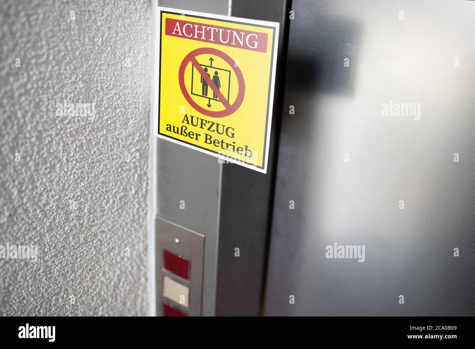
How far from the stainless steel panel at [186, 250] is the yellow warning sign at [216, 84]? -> 275 millimetres
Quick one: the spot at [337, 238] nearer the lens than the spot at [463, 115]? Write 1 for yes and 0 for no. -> 0
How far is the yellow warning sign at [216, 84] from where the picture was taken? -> 844 millimetres
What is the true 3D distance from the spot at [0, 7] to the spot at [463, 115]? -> 588 millimetres
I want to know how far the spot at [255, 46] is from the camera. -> 800 millimetres
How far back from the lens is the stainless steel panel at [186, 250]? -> 969 millimetres
